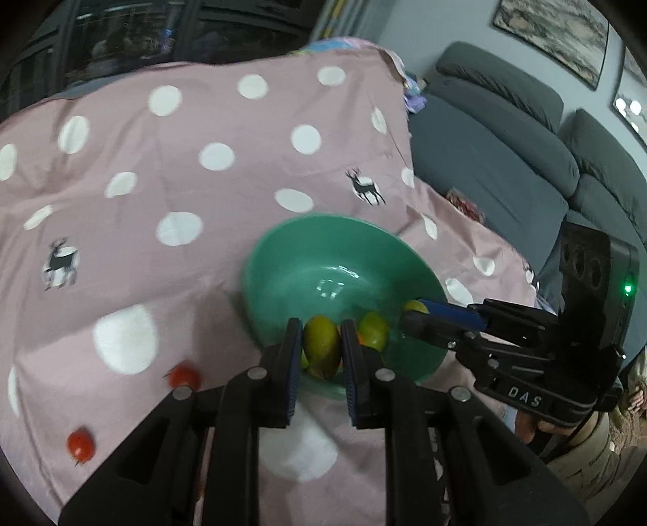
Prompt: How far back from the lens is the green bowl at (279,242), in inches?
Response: roughly 9.9in

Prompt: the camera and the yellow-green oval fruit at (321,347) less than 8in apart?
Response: yes

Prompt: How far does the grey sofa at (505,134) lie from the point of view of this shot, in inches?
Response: roughly 23.6in

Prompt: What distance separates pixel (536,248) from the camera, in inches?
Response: roughly 20.6in

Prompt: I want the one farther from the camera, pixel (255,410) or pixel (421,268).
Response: pixel (421,268)

